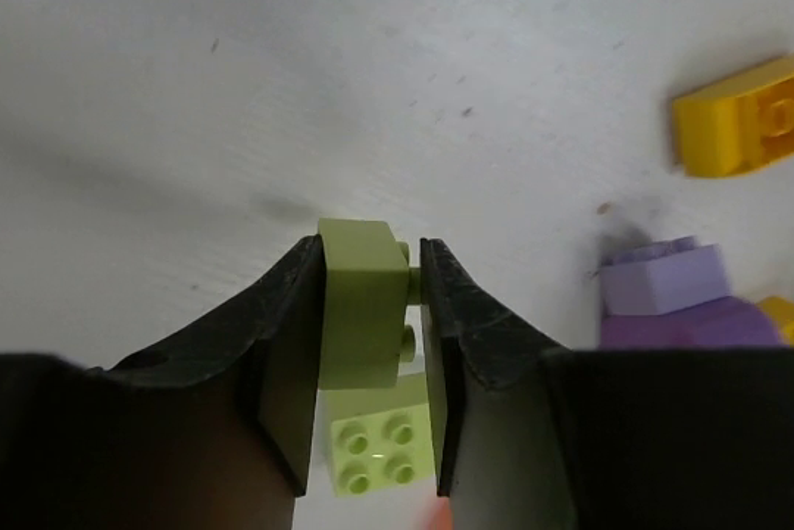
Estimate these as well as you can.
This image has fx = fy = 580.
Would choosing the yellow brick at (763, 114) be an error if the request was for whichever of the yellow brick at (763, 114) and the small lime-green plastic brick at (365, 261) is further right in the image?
No.
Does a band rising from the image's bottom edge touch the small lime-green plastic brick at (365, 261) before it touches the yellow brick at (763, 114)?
Yes.
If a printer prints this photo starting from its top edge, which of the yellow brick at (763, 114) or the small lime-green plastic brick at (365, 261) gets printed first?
The yellow brick.
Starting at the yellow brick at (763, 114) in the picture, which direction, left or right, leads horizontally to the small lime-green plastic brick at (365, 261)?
Left.
